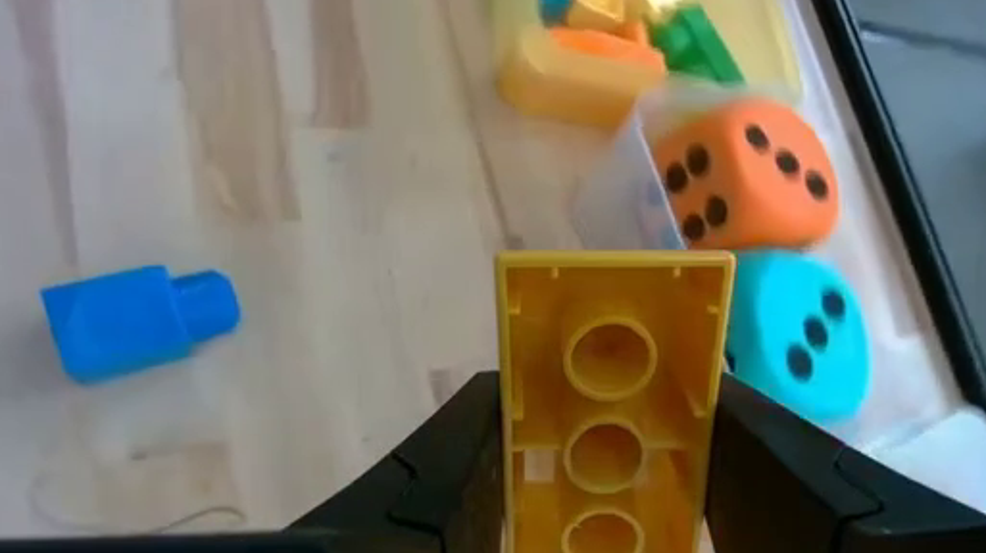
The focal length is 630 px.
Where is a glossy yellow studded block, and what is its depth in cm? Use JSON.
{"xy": [612, 315], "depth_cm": 8.5}
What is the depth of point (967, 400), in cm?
47.2
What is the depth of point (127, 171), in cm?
26.3
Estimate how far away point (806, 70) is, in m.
0.51
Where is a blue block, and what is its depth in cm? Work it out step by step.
Position in the image: (133, 315)
Edge pixels: (132, 272), (155, 363)
Apparent size = sqrt((155 - 132)^2 + (363 - 272)^2) = 94 px
Physical size: about 3.4 cm
Distance from the camera = focal length * physical size / apparent size = 630 * 3.4 / 94 = 22.8 cm
